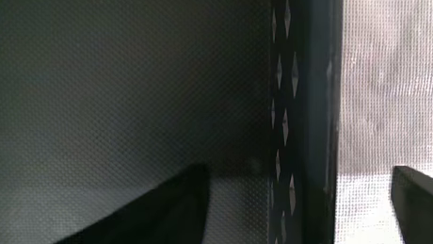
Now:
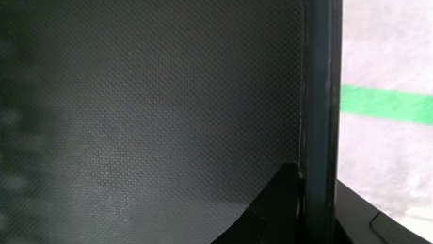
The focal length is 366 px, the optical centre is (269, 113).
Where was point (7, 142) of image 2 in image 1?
out of view
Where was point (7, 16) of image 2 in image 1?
out of view
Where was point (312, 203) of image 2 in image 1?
on the gripper
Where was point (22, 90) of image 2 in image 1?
out of view
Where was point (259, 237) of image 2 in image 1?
on the gripper
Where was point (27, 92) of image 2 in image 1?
out of view
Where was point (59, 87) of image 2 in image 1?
out of view
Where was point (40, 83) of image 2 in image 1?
out of view
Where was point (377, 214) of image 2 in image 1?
on the gripper
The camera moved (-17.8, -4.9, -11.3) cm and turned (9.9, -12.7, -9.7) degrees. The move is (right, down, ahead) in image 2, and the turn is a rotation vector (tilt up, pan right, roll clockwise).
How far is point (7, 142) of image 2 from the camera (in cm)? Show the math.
Same point in image 1: out of view, so can't triangulate
Depth by eye ~ 18.8 cm
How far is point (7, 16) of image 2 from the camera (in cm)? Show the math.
Same point in image 1: out of view, so can't triangulate
Depth by eye ~ 18.0 cm
